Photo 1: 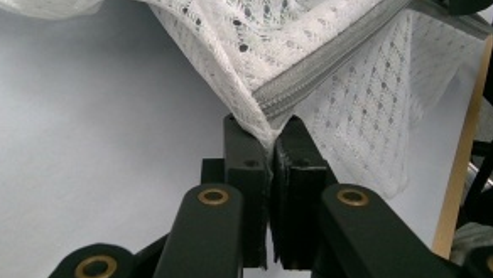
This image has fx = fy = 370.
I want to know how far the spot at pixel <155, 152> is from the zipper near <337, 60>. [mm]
About 86 millimeters.

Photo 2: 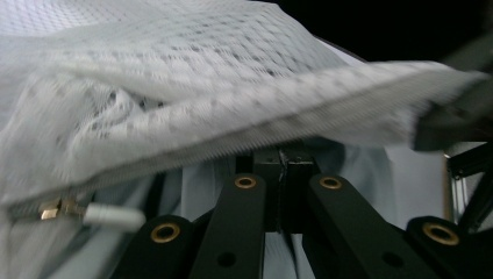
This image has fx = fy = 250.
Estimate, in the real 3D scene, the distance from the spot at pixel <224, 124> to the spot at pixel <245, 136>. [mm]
About 9 millimeters.

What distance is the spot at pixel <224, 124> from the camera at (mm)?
About 86 millimeters.

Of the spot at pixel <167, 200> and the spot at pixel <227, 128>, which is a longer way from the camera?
The spot at pixel <167, 200>.

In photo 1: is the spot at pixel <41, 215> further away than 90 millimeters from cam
Yes.

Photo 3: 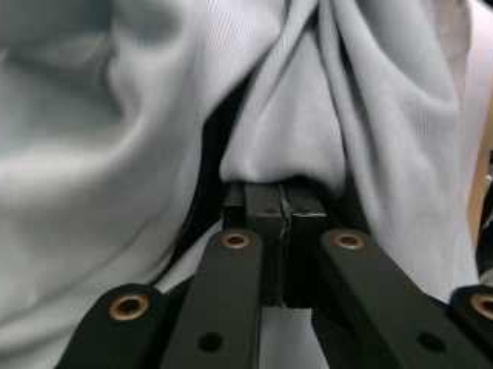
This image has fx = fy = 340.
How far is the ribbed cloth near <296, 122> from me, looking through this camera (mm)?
About 96 millimeters.

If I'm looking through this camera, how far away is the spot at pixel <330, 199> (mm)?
About 100 millimeters.

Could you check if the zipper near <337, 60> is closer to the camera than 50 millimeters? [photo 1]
No.

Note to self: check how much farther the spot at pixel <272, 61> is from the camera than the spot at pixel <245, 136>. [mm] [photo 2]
About 24 millimeters.

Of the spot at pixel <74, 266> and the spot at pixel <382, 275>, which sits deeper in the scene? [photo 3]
The spot at pixel <74, 266>.

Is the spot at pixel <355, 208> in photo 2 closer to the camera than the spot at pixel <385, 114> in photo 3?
Yes.

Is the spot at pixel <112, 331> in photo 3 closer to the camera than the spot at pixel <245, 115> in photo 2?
Yes.

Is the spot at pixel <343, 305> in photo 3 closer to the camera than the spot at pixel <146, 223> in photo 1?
Yes.

